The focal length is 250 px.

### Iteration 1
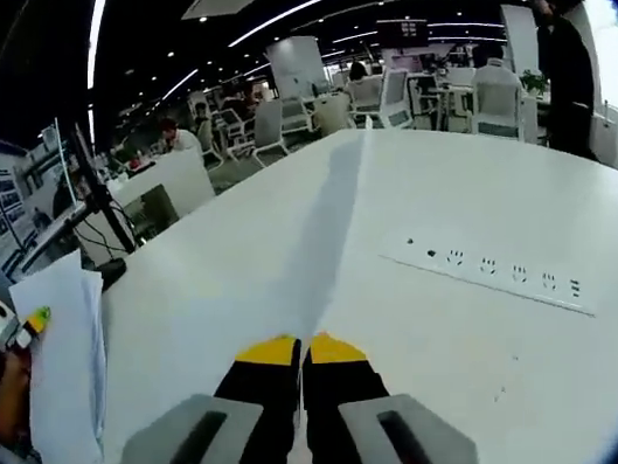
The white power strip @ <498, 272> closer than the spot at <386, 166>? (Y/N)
Y.

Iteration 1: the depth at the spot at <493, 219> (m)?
0.273


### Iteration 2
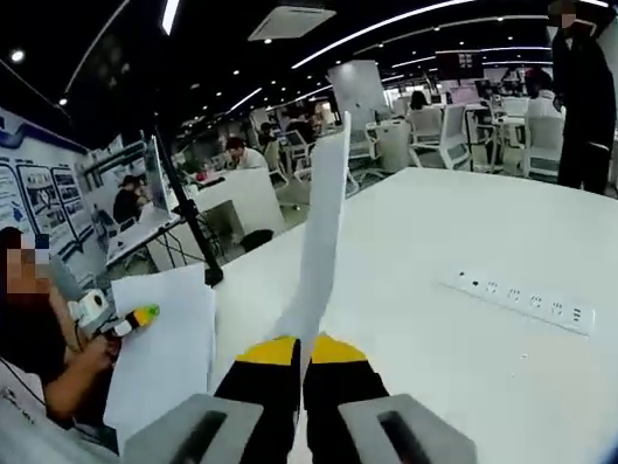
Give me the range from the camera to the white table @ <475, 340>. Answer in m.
0.238

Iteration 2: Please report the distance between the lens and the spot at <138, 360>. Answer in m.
0.328

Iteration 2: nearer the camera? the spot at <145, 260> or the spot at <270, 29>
spot at <270, 29>


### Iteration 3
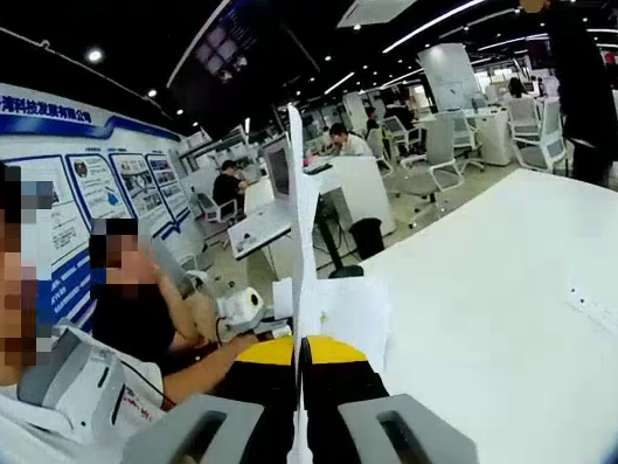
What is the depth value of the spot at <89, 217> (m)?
1.353

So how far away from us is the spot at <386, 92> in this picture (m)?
4.333

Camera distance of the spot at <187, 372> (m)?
0.406


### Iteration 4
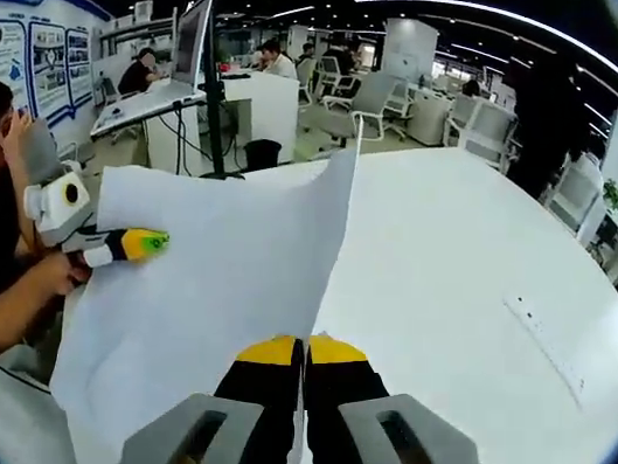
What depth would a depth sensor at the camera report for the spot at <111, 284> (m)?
0.230

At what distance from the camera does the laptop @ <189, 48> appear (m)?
0.408

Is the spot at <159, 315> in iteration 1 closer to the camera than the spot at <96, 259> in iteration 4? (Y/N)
N.


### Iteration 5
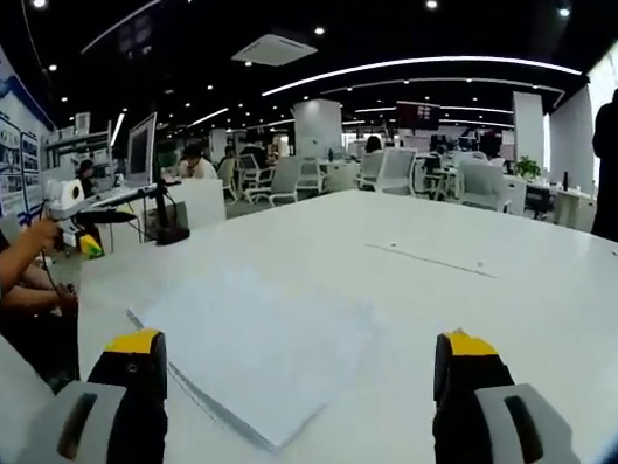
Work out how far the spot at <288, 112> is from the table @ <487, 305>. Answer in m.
5.633

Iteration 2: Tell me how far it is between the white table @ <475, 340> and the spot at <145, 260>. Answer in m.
3.831

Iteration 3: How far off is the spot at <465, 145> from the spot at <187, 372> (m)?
3.531

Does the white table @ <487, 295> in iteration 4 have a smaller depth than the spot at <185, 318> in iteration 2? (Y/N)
Y.

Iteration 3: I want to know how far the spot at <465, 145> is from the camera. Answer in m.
2.636

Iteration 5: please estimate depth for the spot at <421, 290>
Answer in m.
0.346

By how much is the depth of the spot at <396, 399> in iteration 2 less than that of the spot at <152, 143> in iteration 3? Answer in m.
3.195

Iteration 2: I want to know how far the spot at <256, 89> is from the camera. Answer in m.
4.917

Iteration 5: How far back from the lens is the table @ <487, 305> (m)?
0.280

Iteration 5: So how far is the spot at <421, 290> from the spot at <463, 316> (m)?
0.088

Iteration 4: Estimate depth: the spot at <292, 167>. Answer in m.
0.491

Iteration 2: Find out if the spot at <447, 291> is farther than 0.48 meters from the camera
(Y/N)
N.

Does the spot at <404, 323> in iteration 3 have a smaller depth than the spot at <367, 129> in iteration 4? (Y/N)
Y.

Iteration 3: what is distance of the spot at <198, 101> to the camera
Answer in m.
0.781

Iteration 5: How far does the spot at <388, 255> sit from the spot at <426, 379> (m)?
0.303

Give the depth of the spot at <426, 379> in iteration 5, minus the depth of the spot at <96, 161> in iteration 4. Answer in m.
-1.853

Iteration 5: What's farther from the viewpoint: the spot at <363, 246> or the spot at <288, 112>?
spot at <288, 112>

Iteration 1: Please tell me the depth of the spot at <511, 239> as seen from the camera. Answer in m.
0.235

